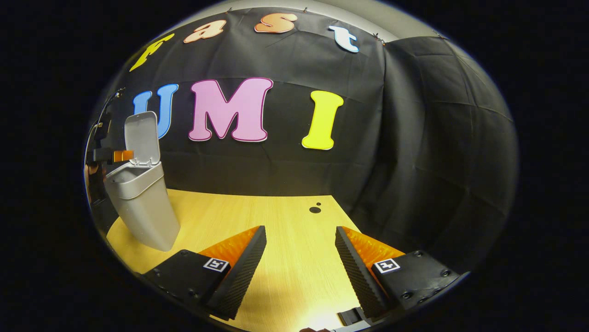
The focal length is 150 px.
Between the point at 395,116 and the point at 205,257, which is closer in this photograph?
the point at 205,257

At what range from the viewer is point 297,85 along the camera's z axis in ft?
1.594

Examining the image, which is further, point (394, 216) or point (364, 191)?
point (364, 191)

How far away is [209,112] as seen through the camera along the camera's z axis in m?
0.436

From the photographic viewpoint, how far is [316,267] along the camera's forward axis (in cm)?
30.8

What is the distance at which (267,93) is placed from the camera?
1.540 ft

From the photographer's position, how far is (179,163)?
1.620 ft

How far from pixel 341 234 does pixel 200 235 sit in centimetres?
44.1

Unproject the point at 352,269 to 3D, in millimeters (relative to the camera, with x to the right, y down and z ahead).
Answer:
(41, 82, 78)

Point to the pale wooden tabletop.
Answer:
(276,221)

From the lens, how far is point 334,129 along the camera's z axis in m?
0.608

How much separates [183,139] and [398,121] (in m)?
0.971

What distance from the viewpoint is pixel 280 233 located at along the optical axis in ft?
1.435

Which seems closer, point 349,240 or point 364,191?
point 349,240

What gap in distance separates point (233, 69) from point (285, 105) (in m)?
0.277

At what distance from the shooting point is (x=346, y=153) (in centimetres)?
67.5

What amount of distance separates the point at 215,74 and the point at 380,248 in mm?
678

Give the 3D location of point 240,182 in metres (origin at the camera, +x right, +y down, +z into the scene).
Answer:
(-0.246, 0.062, 0.611)
